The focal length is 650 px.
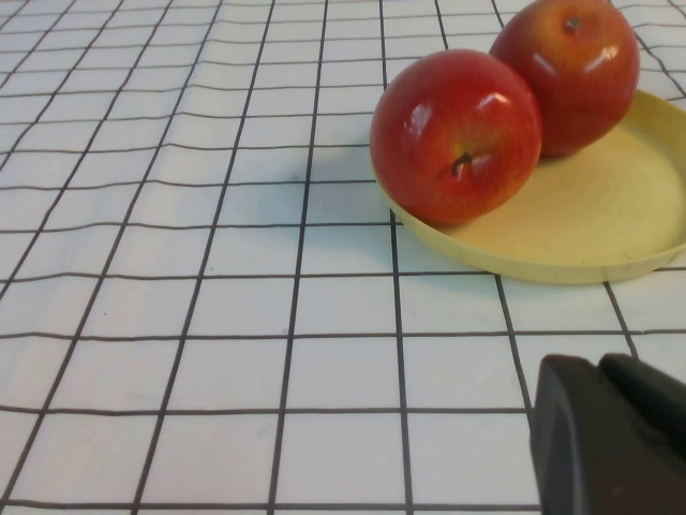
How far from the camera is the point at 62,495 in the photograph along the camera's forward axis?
0.785 ft

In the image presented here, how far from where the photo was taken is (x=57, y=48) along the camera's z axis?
0.54m

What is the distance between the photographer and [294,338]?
0.29 metres

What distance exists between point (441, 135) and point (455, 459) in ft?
0.46

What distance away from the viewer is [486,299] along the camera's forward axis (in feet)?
0.98

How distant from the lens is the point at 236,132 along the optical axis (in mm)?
425

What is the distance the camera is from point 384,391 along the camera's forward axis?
0.866 feet

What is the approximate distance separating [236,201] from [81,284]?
95mm

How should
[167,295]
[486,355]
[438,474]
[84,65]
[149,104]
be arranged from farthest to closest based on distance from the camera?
[84,65] > [149,104] > [167,295] > [486,355] > [438,474]

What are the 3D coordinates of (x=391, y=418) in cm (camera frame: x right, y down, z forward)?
(2.1, 6.0, 25.4)

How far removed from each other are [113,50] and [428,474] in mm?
447

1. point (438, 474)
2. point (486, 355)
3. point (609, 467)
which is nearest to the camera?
point (609, 467)

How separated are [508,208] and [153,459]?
8.42 inches

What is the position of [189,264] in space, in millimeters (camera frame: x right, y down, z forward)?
(-77, -1, 331)

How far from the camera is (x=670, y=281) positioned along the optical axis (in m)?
0.30

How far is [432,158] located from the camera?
293 millimetres

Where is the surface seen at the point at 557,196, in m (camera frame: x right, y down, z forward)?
(0.117, -0.037, 0.349)

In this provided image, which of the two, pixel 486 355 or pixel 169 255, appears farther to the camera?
pixel 169 255

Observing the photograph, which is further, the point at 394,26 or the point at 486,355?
the point at 394,26

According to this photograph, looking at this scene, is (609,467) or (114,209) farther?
(114,209)

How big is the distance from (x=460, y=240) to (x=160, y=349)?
14.5cm

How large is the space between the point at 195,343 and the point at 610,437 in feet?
0.75

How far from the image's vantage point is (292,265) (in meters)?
0.33
